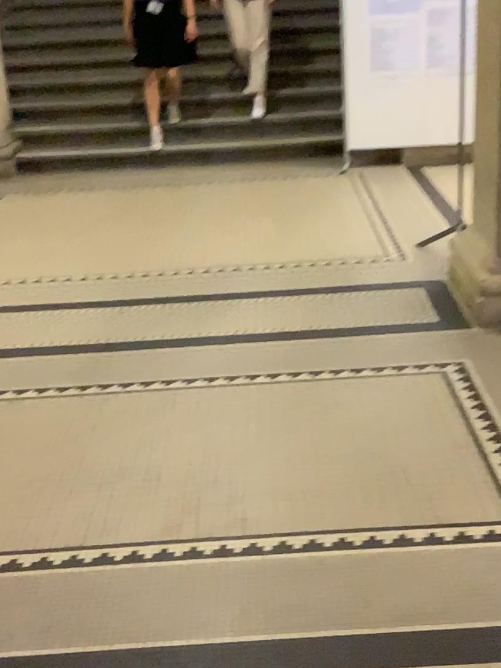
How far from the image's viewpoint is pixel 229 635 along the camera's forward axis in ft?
7.51

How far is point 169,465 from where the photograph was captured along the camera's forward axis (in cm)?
311

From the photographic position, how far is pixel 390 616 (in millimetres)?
2307

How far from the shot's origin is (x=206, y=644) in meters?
2.26

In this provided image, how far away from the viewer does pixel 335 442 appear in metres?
3.19

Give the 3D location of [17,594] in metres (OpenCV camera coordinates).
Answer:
(-0.59, 0.66, 2.50)

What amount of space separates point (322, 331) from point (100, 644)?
6.99 feet

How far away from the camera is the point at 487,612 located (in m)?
2.29

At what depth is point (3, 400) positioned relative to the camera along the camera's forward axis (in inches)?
146

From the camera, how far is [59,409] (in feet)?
11.8

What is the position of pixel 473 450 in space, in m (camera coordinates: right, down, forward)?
(0.70, 0.37, 3.05)

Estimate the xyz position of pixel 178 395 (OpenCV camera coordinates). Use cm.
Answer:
(-26, 23, 364)

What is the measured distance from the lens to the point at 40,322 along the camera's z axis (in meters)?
4.51
